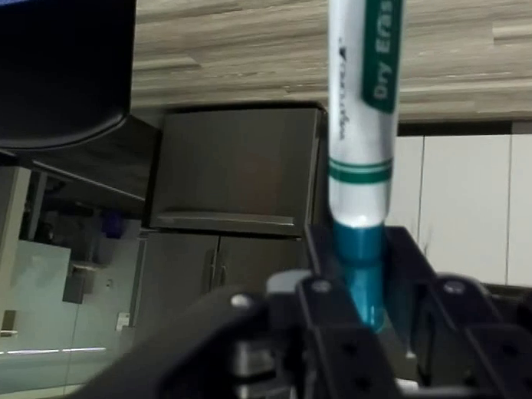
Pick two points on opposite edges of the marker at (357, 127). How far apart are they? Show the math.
Real size ≈ 1.6 cm
Opposite edges: (329, 127), (395, 127)
Size in the image = 395 − 329 = 66 px
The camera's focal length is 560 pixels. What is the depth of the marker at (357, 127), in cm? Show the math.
Distance from the camera = focal length × real size / size in the image = 560 × 1.6 / 66 = 13.6 cm
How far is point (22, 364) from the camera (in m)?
4.991
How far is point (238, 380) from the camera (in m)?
0.121
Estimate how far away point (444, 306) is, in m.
0.121
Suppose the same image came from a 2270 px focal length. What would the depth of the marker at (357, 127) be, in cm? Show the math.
Distance from the camera = focal length × real size / size in the image = 2270 × 1.6 / 66 = 55.0 cm
